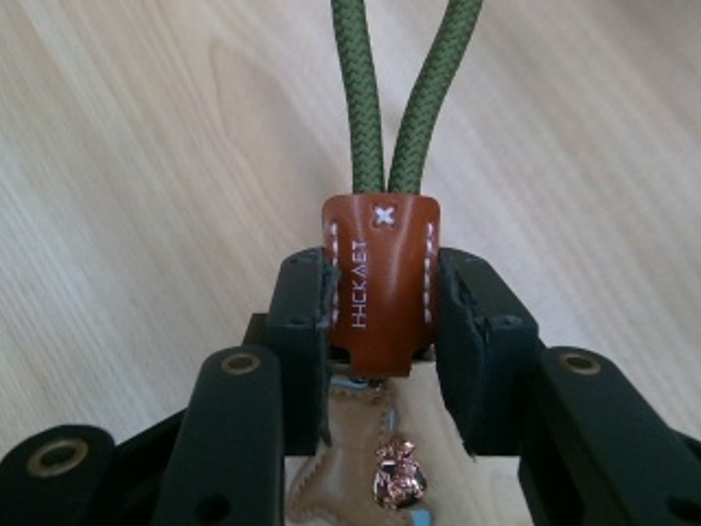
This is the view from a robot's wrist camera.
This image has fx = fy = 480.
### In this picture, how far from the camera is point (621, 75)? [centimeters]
15.3 cm

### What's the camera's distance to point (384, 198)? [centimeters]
9.1 cm

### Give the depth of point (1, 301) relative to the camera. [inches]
5.6 in

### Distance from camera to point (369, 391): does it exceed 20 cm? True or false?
false

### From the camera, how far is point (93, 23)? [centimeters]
15.4 cm

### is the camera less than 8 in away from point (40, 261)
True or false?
true

